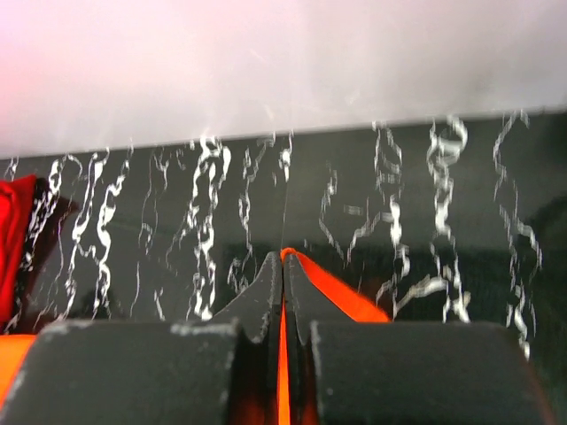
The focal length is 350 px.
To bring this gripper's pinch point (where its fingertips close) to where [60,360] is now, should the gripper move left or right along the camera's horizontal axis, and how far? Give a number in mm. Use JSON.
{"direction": "left", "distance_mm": 19}

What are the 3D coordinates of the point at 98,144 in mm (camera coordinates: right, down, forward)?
(-218, -83, 398)

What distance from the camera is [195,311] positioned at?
318mm

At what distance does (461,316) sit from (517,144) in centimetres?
12.8

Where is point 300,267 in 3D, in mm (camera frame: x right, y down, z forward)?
(5, 19, 125)

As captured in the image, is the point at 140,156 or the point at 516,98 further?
the point at 140,156

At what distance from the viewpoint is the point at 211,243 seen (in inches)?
12.83

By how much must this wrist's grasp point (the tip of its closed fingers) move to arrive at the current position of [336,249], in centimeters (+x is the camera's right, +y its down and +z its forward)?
(4.1, 0.7, 13.0)

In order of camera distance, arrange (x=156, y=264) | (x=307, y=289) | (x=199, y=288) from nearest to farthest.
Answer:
(x=307, y=289) < (x=199, y=288) < (x=156, y=264)

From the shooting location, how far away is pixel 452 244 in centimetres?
24.8

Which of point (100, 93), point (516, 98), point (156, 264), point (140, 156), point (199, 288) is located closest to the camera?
point (516, 98)

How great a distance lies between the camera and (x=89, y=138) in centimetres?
38.0

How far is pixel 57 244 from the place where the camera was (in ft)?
1.340

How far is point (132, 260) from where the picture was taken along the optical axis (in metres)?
0.358

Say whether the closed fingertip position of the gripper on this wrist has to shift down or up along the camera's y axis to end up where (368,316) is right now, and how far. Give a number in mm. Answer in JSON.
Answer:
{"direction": "down", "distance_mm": 49}

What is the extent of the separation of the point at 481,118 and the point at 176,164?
0.924 feet

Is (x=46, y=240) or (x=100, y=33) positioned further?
(x=46, y=240)

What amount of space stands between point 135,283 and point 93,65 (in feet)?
0.681

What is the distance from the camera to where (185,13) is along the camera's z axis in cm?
18.3

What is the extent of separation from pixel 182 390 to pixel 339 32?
200mm

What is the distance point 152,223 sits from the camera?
35.8 cm

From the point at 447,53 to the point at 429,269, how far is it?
0.143 meters

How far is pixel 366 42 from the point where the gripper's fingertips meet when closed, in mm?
135

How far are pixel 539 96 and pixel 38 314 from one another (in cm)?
52.5

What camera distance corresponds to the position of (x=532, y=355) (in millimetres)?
217

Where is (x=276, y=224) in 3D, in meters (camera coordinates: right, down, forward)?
(-0.009, 0.007, 0.304)

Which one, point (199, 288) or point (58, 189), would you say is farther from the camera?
point (58, 189)
